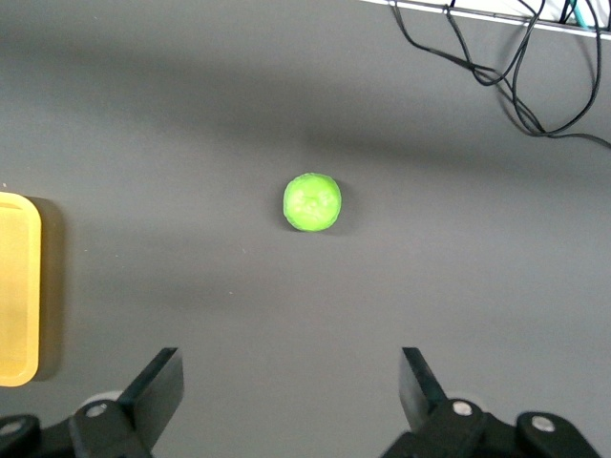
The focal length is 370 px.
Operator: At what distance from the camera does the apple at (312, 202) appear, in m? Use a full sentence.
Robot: The camera is separated from the apple at (312, 202) by 0.430 m.
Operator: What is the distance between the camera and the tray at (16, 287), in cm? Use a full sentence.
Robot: Looking through the camera, the tray at (16, 287) is about 50.8 cm away.
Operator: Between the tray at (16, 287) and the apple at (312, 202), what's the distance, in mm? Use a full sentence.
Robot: Between the tray at (16, 287) and the apple at (312, 202), the distance is 432 mm.
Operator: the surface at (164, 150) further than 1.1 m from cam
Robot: No
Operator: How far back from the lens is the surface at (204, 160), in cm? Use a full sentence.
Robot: The distance between the lens and the surface at (204, 160) is 48.9 cm.
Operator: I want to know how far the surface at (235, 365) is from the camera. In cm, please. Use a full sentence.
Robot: The z-distance from the camera to the surface at (235, 365) is 53.2 cm.
